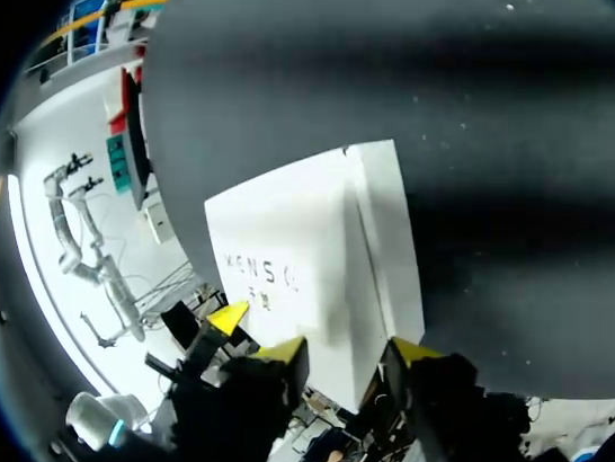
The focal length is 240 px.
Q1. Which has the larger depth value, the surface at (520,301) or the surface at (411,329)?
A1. the surface at (411,329)

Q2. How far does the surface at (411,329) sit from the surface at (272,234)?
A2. 11.1 cm

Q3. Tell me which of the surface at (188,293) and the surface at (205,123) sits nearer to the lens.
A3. the surface at (205,123)

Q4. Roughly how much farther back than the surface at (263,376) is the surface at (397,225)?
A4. 5.2 cm

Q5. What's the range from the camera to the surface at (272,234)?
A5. 14.7 cm

